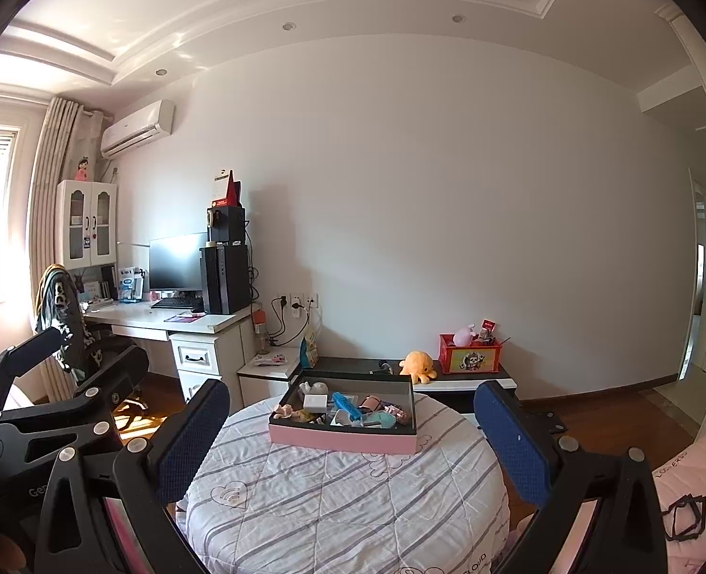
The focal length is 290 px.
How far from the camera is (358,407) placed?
0.568 m

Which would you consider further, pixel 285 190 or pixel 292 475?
pixel 285 190

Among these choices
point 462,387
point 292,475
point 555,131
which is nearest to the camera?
point 292,475

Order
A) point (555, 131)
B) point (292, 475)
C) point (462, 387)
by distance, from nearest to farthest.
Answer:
1. point (292, 475)
2. point (462, 387)
3. point (555, 131)

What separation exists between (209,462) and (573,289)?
2051mm

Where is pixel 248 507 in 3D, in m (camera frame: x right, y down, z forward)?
(-0.156, 0.327, 0.326)

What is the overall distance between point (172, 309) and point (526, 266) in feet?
7.186

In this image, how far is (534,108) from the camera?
141.3cm

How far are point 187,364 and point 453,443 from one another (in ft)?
4.313

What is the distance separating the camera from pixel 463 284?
1.617 m

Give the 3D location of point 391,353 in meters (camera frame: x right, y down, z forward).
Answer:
(0.233, 0.396, 1.710)

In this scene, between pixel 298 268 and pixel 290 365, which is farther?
pixel 298 268

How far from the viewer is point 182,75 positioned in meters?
1.608

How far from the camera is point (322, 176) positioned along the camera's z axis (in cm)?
164.3

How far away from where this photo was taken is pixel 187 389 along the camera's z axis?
1319 millimetres

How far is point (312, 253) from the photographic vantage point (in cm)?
169.9

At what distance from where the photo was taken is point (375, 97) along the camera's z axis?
5.072ft

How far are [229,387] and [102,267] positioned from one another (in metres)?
1.787

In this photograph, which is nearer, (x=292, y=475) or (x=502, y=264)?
(x=292, y=475)

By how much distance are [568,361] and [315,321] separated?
5.720ft

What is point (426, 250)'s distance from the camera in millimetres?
1623

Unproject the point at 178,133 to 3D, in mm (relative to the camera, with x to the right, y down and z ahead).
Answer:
(-1310, -1181, 1718)

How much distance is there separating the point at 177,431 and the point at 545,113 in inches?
89.28
